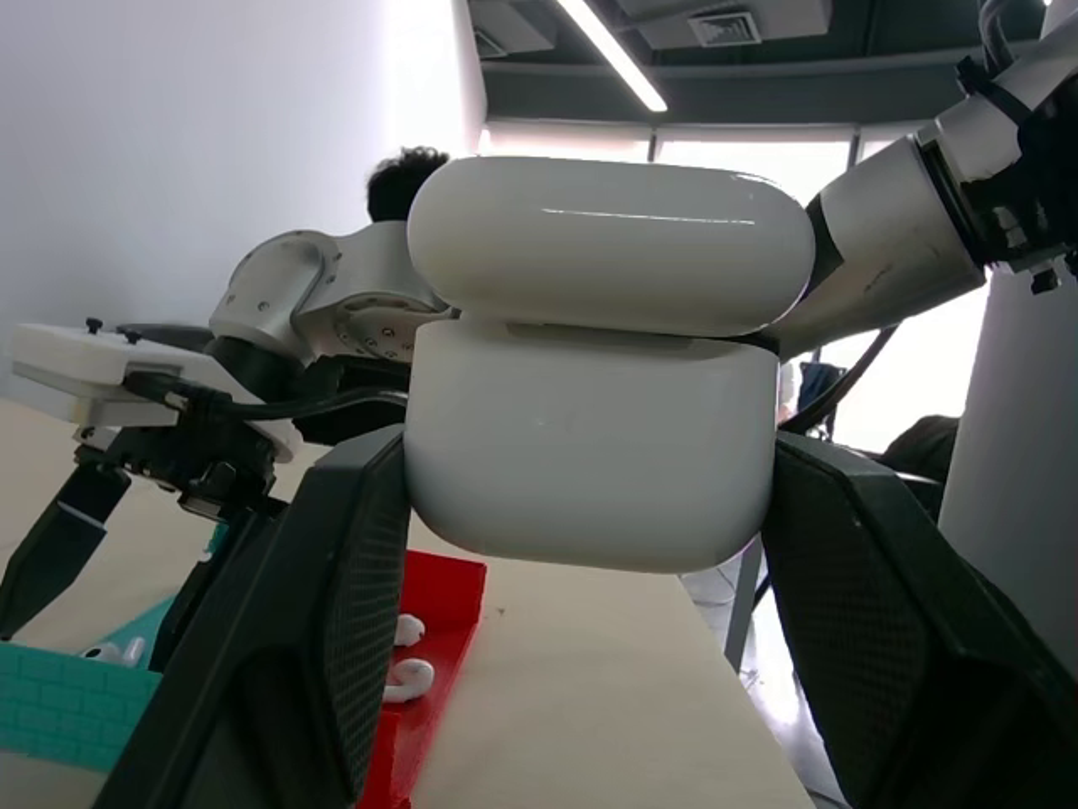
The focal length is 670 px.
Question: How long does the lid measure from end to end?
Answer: 5.0 centimetres.

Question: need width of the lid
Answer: 2.0 centimetres.

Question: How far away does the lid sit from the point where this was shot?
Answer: 7.8 centimetres.

